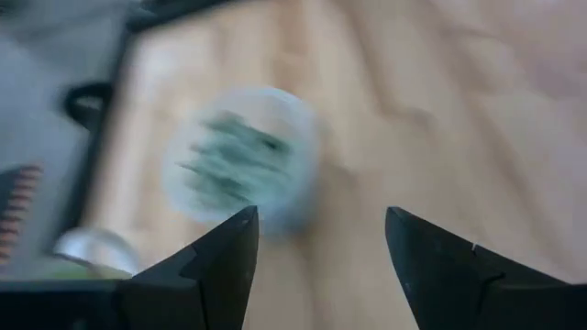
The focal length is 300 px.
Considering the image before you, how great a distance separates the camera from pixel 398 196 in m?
0.237

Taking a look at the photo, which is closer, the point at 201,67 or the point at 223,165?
the point at 223,165

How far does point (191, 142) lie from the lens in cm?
20.9

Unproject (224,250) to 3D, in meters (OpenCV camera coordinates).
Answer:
(-0.017, 0.020, 0.071)

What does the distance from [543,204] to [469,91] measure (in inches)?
4.46

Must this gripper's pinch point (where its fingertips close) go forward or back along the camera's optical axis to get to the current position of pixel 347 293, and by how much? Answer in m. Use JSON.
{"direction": "forward", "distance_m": 0.103}

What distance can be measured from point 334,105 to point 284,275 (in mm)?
168

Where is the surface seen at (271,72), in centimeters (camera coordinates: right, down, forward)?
(-2.9, -11.2, 34.8)

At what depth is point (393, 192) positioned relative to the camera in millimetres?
239

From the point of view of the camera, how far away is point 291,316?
0.215 metres

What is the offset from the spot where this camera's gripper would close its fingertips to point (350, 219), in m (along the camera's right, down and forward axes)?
(0.034, 0.022, 0.128)

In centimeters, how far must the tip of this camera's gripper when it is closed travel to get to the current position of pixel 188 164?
12.6

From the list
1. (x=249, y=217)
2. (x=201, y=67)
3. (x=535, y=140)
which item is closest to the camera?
(x=249, y=217)

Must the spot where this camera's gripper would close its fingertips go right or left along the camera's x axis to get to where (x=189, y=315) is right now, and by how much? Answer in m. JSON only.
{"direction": "left", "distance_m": 0.029}

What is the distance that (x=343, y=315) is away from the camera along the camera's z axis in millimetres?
206

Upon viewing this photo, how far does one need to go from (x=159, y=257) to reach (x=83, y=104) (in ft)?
0.839

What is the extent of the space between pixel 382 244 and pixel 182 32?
42.0 centimetres

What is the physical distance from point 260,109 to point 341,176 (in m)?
0.092

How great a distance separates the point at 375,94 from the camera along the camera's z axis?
291 millimetres

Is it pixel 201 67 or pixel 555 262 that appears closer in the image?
pixel 555 262

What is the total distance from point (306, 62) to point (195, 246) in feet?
0.994

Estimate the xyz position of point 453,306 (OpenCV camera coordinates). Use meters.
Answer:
(0.036, 0.032, 0.068)

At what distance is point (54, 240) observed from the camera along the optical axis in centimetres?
29.6

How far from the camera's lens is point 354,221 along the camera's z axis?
236mm

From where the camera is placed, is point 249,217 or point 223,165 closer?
point 249,217

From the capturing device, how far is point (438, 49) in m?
0.298

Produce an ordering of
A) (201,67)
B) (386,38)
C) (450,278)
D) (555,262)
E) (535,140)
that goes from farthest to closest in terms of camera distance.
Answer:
(201,67), (386,38), (535,140), (555,262), (450,278)
